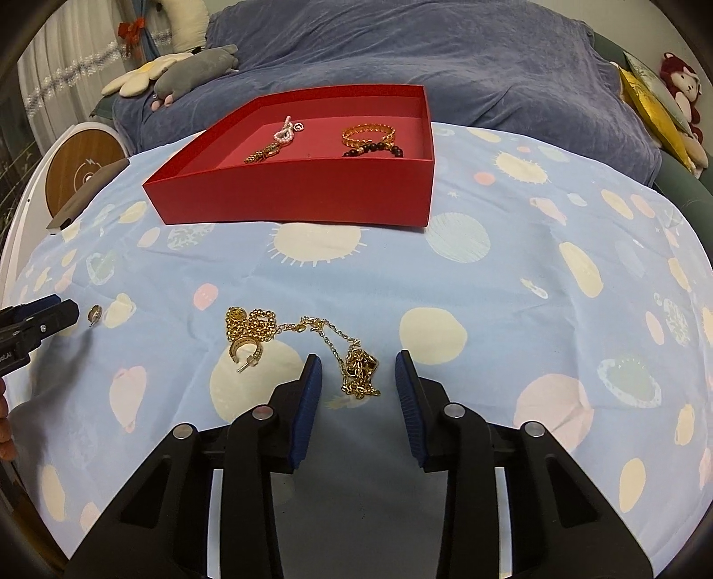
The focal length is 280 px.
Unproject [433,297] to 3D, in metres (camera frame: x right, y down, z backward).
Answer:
(0.042, 0.004, -0.147)

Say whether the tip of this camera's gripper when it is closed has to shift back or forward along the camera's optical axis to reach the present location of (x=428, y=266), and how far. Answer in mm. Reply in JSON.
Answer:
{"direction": "forward", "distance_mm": 31}

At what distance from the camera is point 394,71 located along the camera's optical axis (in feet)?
1.959

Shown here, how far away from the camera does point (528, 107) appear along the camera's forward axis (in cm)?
53.3

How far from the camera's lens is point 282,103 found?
0.317m

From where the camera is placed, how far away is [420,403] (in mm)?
83

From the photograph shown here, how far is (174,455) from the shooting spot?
5.2 cm

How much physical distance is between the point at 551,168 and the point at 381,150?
205 mm

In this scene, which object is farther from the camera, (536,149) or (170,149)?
(170,149)

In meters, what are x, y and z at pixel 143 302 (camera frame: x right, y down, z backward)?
(-0.157, 0.010, -0.157)

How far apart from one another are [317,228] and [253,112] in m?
0.275

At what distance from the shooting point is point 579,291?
5.49 inches

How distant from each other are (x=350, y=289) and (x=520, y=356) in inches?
3.95

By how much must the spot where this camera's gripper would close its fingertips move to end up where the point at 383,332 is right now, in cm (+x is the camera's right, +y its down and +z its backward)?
(1.2, -1.5, -0.7)

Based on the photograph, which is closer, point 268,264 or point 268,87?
point 268,264

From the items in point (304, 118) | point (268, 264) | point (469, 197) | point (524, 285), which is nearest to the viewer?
point (524, 285)

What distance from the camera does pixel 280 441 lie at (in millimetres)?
68

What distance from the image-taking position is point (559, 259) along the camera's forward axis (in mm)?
155

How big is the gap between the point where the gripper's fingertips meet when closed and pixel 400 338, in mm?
24

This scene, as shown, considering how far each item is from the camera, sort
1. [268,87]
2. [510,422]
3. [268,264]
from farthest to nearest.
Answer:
[268,87]
[268,264]
[510,422]

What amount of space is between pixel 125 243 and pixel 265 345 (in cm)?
21.6

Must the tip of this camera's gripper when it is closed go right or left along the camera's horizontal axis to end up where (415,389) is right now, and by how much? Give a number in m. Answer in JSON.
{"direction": "right", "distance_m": 0.019}

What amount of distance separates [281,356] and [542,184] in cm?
27.7

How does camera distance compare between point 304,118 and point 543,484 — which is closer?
point 543,484

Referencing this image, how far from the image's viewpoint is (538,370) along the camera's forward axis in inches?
4.50

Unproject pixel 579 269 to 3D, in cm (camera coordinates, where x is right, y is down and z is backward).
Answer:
(16.1, -1.4, -15.0)

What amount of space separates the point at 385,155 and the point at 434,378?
0.209 meters
